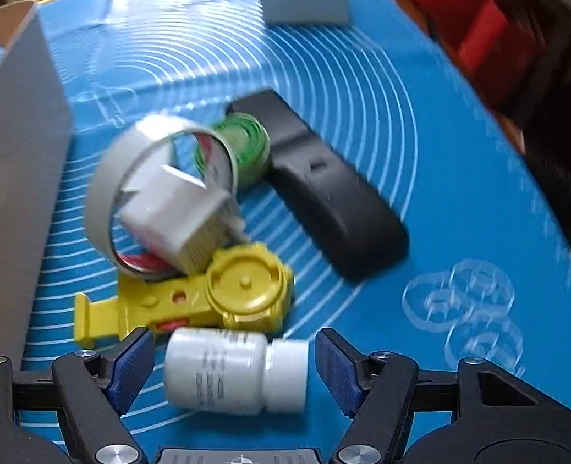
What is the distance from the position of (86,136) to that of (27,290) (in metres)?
0.150

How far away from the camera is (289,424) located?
178mm

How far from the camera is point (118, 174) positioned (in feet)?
0.539

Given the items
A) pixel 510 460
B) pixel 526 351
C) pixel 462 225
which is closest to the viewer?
pixel 510 460

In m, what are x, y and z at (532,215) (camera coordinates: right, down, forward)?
(0.172, -0.013, 0.248)

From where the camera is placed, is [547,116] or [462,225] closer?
[462,225]

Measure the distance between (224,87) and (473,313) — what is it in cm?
25.4

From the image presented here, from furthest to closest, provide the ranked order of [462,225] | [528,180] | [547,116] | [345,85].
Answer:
[547,116]
[345,85]
[528,180]
[462,225]

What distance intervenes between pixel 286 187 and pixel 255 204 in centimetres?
2.2

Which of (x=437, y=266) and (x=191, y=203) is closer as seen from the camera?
(x=191, y=203)

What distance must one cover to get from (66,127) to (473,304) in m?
0.303

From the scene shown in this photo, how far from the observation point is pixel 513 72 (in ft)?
2.378

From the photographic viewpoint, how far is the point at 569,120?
2.149 feet

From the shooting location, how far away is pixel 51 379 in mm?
79

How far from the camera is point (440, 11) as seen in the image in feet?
2.842

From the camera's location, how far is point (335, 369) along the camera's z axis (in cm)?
11.0

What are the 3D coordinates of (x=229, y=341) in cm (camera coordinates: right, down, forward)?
(-2.3, 4.6, 16.7)

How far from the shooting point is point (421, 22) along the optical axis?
0.642 meters

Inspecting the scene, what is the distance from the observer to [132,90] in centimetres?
33.0

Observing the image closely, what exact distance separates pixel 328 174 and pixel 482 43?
0.744 meters

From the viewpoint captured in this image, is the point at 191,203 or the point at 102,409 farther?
the point at 191,203

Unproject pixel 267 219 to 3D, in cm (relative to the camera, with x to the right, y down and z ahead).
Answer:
(-1.1, -0.7, 24.5)

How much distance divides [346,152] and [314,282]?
10.4 cm
